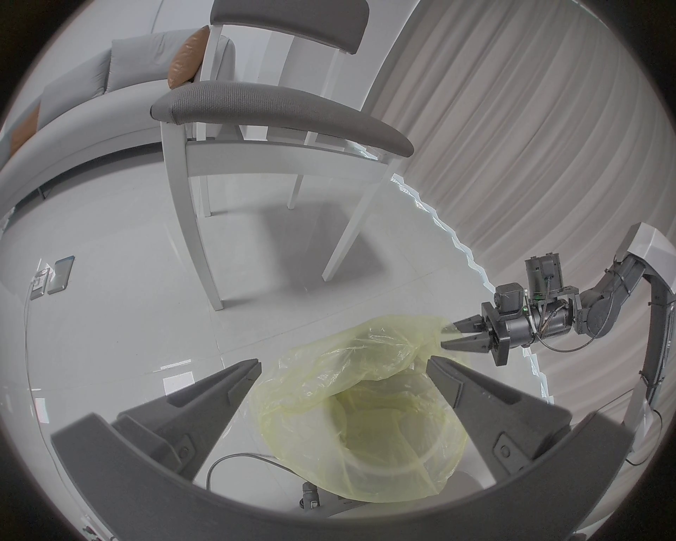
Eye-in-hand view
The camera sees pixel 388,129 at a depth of 0.233 meters.
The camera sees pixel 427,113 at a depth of 1.080 meters.
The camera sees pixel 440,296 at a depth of 0.767 meters.
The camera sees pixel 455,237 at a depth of 1.222 meters.
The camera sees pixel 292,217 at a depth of 0.713 meters.
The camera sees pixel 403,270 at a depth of 0.770 meters.
